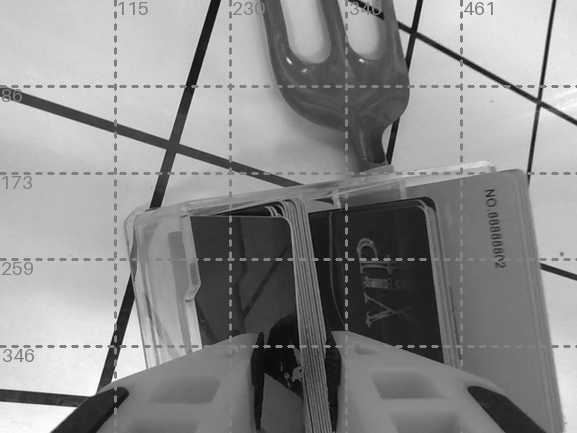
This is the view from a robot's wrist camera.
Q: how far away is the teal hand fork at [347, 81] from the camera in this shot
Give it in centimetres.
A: 16.7
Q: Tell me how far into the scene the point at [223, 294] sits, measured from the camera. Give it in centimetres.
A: 10.1
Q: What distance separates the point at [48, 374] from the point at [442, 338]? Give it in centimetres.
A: 13.1
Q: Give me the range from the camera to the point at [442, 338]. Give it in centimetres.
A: 9.8
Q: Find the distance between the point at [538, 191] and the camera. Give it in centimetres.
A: 21.8
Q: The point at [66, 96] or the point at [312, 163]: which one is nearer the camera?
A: point at [66, 96]
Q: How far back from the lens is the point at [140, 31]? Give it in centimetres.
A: 14.0
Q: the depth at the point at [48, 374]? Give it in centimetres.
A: 12.4
